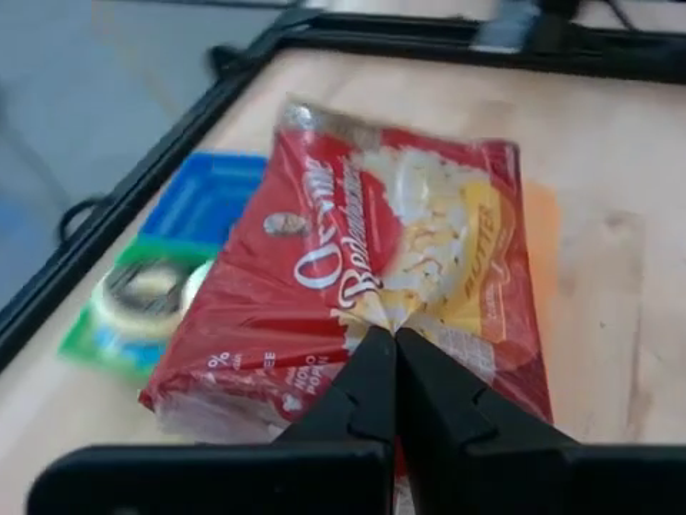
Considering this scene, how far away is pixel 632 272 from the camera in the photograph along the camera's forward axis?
37.3cm

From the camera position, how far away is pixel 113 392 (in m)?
0.38

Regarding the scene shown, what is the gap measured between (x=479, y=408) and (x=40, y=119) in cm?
277.4

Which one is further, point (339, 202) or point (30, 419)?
point (30, 419)

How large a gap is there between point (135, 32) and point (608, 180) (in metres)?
3.03

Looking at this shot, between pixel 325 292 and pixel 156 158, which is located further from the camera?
pixel 156 158

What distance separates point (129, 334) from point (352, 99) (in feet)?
1.29

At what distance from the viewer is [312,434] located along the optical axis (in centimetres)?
6.0

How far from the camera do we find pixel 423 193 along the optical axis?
0.14 meters

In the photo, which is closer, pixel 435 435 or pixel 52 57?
pixel 435 435

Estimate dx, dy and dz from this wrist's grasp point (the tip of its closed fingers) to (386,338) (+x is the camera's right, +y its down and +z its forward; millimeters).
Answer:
(-2, -3, -11)

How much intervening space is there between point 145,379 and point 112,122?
2.14 m

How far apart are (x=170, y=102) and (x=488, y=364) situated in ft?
7.81

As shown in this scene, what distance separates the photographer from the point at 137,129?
2103mm

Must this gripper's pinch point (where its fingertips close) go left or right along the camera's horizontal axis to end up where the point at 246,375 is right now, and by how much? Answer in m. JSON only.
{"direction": "left", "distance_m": 0.033}

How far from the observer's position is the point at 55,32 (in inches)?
114.91

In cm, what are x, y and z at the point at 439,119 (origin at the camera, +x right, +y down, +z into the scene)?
(11.1, -15.8, 53.2)

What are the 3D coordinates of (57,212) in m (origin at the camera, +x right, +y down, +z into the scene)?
(-1.122, -0.177, 1.820)

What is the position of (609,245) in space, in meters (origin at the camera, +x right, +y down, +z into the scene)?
(0.229, -0.010, 0.394)

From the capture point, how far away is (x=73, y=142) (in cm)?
211.1

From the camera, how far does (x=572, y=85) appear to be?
0.53 m

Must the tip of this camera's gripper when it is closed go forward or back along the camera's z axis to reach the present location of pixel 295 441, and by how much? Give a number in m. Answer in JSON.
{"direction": "back", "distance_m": 0.051}

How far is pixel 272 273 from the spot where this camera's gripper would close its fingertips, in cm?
3.6

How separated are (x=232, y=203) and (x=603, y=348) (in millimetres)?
365

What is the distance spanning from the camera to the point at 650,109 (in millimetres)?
488

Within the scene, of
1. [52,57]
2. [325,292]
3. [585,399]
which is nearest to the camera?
[325,292]

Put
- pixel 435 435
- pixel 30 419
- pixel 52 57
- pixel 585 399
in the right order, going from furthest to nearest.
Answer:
1. pixel 52 57
2. pixel 30 419
3. pixel 585 399
4. pixel 435 435
